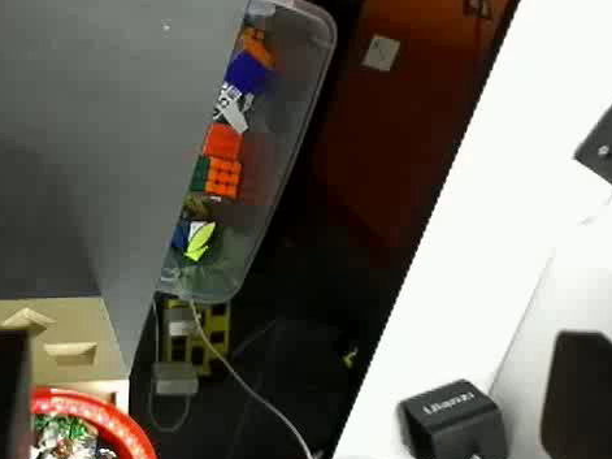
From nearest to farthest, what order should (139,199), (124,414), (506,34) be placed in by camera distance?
(124,414) → (139,199) → (506,34)

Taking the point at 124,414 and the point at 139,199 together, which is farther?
the point at 139,199

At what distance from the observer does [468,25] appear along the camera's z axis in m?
1.701

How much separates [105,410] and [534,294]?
1.924 ft

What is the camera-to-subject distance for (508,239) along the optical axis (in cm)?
108.7

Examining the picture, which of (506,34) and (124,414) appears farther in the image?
(506,34)

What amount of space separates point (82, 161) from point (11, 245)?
96mm

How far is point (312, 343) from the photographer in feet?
6.094

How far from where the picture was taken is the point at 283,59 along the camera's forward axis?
1407 mm

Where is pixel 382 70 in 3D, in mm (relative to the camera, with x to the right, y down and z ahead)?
(121, -267, 1682)

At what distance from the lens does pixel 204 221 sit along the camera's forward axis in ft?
4.893

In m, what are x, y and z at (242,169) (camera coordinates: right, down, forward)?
(-0.100, -0.092, 1.480)

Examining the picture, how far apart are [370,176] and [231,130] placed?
1.191 feet

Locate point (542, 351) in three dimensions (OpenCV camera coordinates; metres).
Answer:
(0.241, 0.130, 1.071)

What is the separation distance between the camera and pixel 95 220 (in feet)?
2.648

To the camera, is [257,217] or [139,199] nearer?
[139,199]

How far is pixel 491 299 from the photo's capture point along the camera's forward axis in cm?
111.2

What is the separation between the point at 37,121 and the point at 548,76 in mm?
527

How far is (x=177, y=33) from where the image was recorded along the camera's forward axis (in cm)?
76.8

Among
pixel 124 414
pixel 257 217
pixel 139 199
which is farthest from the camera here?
pixel 257 217

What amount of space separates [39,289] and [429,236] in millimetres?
432

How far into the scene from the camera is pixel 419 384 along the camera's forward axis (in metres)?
1.127

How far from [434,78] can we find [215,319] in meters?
0.568
